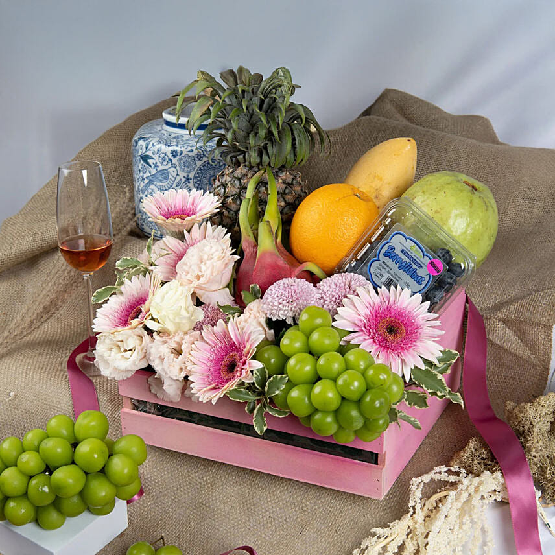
In this picture, how far from the camera is the pink wooden crate? Tell me briefly.
The pink wooden crate sits about 36.1 in away.
Compute the depth of the clear plastic berry container in camera coordinates. Tell me briefly.
The camera is 37.8 in from the clear plastic berry container.
Determine whether the point at 78,305 is positioned farther from the camera than the pineapple. Yes or no?
Yes
